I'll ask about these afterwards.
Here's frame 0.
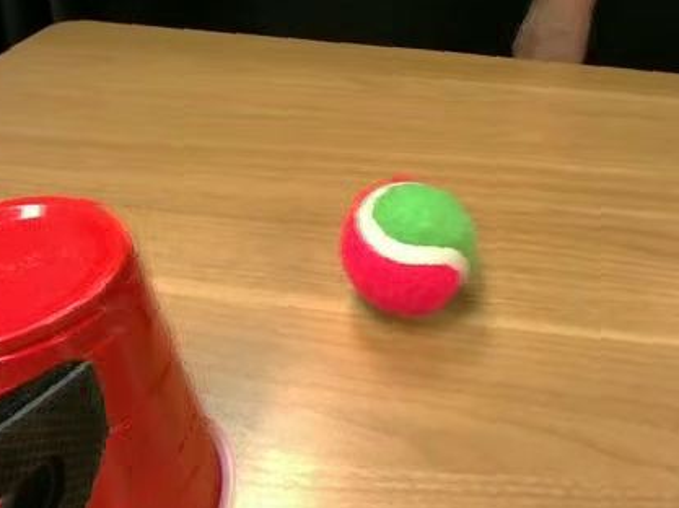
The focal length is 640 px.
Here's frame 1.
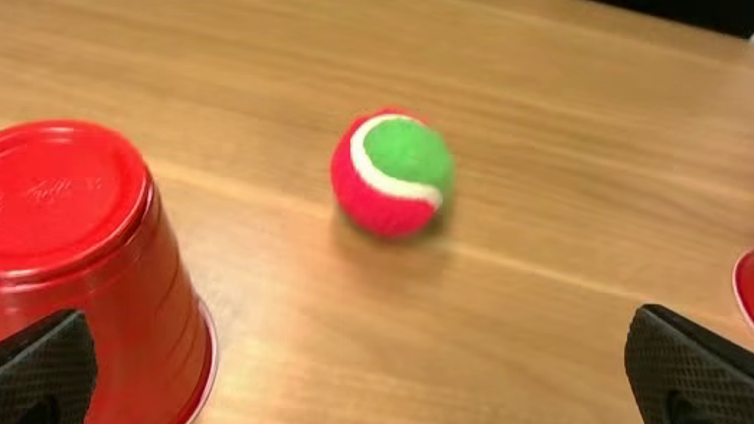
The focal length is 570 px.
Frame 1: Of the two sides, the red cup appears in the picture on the left.
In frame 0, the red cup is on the left.
